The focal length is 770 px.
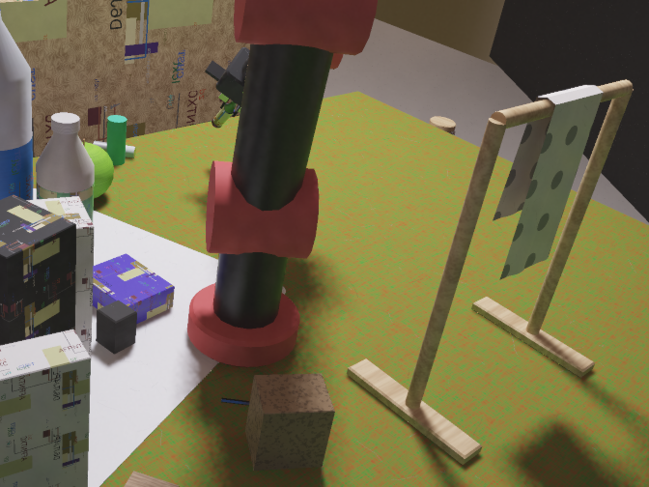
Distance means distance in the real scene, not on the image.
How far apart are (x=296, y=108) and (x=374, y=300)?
0.376m

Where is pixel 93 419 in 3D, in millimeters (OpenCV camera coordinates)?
(-219, 167, 727)

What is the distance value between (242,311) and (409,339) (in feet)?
0.728

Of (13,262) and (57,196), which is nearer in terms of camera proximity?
(13,262)

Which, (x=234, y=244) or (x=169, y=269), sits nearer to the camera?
(x=234, y=244)

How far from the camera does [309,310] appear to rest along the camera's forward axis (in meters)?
0.945

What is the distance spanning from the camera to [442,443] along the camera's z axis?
773 millimetres

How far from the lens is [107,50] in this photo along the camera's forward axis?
4.818 ft

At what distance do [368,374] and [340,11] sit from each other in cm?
40.1

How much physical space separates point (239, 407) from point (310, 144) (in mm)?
273

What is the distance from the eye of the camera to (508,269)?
78.7 cm

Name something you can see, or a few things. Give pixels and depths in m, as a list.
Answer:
- marker (223,115): 1.165 m
- block (116,327): 0.793 m
- box (131,287): 0.868 m
- cylinder (116,138): 1.167 m

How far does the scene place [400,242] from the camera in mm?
1135

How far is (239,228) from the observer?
0.754 metres

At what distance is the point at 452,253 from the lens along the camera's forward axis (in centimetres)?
71.4

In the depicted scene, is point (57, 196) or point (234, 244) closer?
point (234, 244)

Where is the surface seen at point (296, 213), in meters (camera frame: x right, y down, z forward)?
(-0.028, -0.030, 0.761)

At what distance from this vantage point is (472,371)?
2.945 feet
